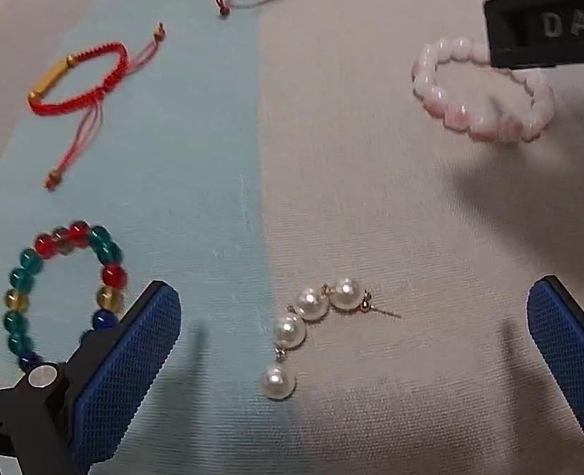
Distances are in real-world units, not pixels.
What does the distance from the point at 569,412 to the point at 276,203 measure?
13.1cm

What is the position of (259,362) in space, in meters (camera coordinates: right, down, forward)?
(-0.011, 0.041, 0.139)

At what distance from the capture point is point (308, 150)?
17.8 centimetres

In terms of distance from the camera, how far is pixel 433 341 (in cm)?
13.4

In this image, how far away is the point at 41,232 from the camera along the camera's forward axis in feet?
0.568

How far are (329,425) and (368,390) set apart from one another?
0.66 inches

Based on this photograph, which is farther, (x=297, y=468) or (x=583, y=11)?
(x=297, y=468)

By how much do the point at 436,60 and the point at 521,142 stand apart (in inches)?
2.42

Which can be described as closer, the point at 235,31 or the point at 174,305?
the point at 174,305

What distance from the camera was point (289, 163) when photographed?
0.176 meters

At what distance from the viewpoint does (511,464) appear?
0.110 meters

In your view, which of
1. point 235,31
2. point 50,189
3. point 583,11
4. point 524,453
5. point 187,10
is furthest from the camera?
point 187,10

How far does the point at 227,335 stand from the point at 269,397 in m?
0.026

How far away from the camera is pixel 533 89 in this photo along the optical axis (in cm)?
17.7

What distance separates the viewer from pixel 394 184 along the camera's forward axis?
0.539 feet

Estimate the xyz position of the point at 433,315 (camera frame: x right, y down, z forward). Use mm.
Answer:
(46, 27, 138)

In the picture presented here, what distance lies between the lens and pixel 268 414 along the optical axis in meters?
0.131

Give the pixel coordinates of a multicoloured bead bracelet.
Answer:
[64, 290]
